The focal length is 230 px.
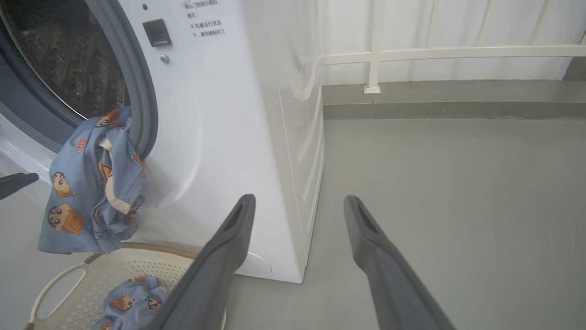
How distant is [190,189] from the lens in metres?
0.310

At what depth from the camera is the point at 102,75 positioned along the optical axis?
1.793 ft

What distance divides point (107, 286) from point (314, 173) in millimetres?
489

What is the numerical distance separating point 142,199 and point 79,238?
0.096 meters

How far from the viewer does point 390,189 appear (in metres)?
0.621

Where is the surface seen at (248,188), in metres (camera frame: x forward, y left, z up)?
(0.281, 0.056, -0.006)

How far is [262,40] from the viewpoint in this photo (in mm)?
197

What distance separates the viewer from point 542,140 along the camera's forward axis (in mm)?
674

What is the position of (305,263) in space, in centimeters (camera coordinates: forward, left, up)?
(45.3, -2.4, -15.9)

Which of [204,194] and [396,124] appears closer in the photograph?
[204,194]

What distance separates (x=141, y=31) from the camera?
0.672ft

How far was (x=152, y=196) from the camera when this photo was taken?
0.364 m

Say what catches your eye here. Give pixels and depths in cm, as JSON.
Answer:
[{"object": "white railing", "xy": [375, 54], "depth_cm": 89.6}]

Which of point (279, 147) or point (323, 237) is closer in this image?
point (279, 147)

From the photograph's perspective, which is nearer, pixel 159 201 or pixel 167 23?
pixel 167 23

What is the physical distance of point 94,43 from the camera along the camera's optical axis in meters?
0.531

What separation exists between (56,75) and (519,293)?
0.940 metres

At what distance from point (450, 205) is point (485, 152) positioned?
0.283 metres
